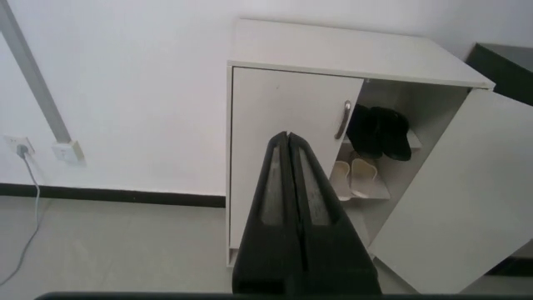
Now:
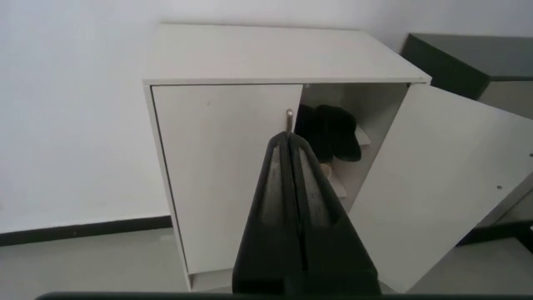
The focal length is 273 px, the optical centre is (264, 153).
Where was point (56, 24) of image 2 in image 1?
[155, 15]
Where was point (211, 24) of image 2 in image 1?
[282, 22]
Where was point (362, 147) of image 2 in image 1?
[413, 149]
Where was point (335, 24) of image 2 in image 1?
[399, 29]
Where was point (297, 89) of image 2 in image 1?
[358, 83]
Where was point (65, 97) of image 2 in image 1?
[150, 77]
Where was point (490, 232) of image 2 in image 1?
out of view
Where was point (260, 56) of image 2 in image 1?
[326, 51]
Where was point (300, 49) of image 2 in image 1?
[363, 49]
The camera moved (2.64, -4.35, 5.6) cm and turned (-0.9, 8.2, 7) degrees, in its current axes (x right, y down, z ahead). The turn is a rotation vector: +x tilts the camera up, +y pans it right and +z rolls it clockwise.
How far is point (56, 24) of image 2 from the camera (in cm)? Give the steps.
Match in image 1: (155, 15)
Lens distortion: small
With the camera's turn undone = (155, 15) rotated by (0.9, -8.2, -7) degrees = (87, 17)
Parallax in x = 87 − 56 = 31 px
Pixels from centre = 87 − 264 = -177 px
Depth = (focal length × move right − pixels from centre × move ahead) ÷ parallax = (273 × 2.64 − (-177) × 5.6) ÷ 31 = (720.72 − (-991.2)) ÷ 31 = 1711.92 ÷ 31 = 55.2 cm
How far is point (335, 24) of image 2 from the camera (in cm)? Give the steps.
Match in image 1: (399, 29)
Lens distortion: small
With the camera's turn undone = (399, 29) rotated by (0.9, -8.2, -7) degrees = (339, 18)
Parallax in y = 18 − 24 = -6 px, too small to triangulate
Depth by eye ≈ 66.2 cm
